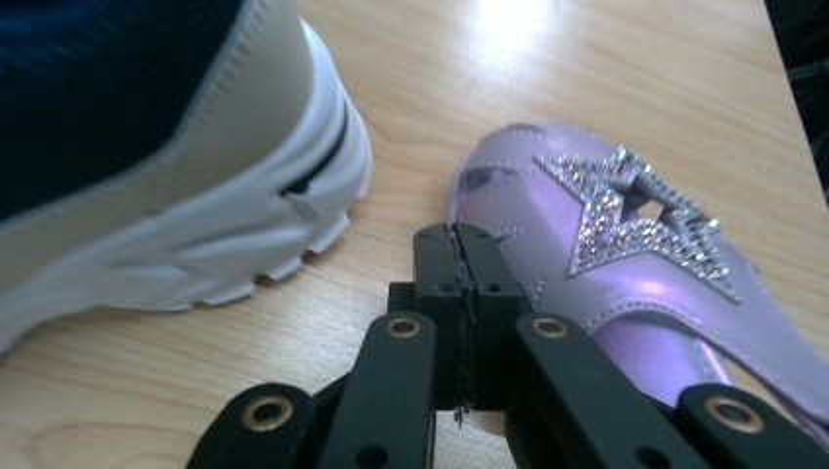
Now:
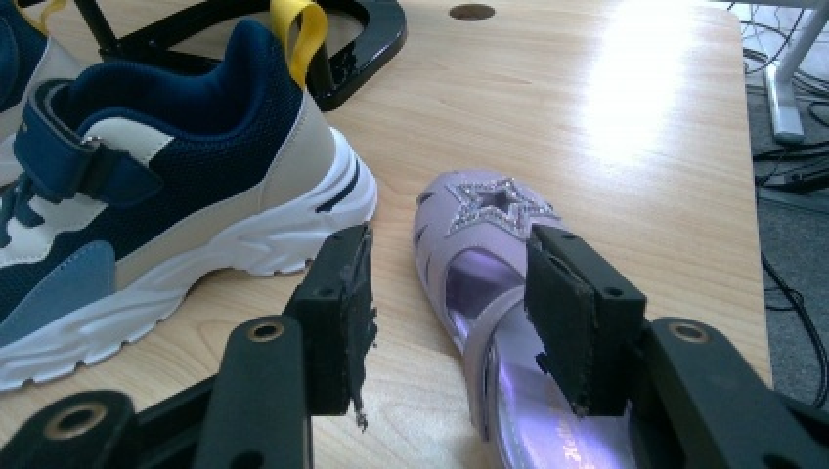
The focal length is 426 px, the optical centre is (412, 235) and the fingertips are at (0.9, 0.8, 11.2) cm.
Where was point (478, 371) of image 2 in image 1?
out of view
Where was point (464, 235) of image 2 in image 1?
[614, 278]
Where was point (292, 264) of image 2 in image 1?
[229, 290]
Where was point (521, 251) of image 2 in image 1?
[736, 323]
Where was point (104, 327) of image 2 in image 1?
out of view
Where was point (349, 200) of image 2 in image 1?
[337, 169]
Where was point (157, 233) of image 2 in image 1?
out of view
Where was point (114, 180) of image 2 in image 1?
out of view
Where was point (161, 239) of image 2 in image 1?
out of view
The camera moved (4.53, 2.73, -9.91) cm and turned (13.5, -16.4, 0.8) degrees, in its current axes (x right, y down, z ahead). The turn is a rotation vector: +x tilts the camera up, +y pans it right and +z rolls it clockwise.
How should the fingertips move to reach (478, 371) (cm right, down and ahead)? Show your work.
Match in image 1: out of view, so can't triangulate
Depth ≈ 12.6 cm
Right of the camera = (x − centre x) × depth ÷ focal length = (478 − 412) × 12.6 ÷ 426 = 2.0 cm
Down from the camera = (y − centre y) × depth ÷ focal length = (371 − 235) × 12.6 ÷ 426 = 4.0 cm
Offset = (right, down, depth) − fingertips = (2.0, 4.0, 12.6) − (0.9, 0.8, 11.2) = (1.1, 3.2, 1.4) cm
Would closing now pinch that exact spot? no
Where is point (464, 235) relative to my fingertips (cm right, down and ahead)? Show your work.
Match in image 1: (614, 278)
Lens distortion: small
With the camera's turn undone = (614, 278) rotated by (-13.5, 16.4, -0.8) degrees = (815, 402)
Disparity in x = 815 − 464 = 351 px
Pixels from centre = 815 − 412 = 403 px
Depth = (focal length × move right − pixels from centre × move ahead) ÷ disparity = (426 × 4.53 − 403 × (-9.91)) ÷ 351 = (1929.78 − (-3993.73)) ÷ 351 = 5923.51 ÷ 351 = 16.9 cm
Right of the camera = (x − centre x) × depth ÷ focal length = (464 − 412) × 16.9 ÷ 426 = 2.1 cm
Down from the camera = (y − centre y) × depth ÷ focal length = (235 − 235) × 16.9 ÷ 426 = 0.0 cm
Offset = (right, down, depth) − fingertips = (2.1, 0.0, 16.9) − (0.9, 0.8, 11.2) = (1.2, -0.8, 5.7) cm
Would closing now pinch that exact spot? no
